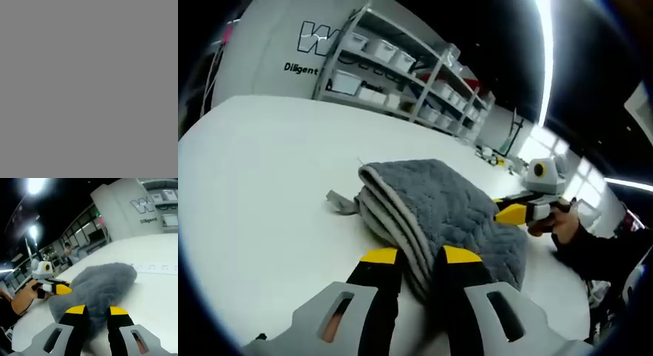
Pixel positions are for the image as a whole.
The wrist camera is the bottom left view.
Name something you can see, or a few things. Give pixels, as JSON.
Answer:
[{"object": "seated person", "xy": [70, 254]}]

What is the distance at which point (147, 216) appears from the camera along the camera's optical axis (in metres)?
1.341

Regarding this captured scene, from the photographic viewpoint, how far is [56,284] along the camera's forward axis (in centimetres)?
22.1

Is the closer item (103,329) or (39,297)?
(103,329)

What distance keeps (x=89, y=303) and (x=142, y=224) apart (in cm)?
247.1

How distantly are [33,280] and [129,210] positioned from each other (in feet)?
8.550

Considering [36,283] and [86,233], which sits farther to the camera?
[86,233]

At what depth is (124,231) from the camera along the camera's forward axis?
203.9 cm

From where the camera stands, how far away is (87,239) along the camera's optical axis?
4.220 meters

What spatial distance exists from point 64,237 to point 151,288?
242.85 inches

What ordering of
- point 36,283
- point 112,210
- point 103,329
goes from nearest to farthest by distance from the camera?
point 103,329 < point 36,283 < point 112,210

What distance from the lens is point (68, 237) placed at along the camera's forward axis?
5.255m

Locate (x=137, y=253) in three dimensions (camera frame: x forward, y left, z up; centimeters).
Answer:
(31.0, -21.9, 6.5)

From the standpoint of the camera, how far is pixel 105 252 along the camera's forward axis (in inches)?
22.54

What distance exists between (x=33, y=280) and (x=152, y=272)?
0.401m

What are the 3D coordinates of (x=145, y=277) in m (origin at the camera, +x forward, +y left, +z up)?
(0.161, -0.143, -0.025)

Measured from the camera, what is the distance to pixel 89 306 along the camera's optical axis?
108 millimetres

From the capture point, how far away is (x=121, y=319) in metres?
0.066
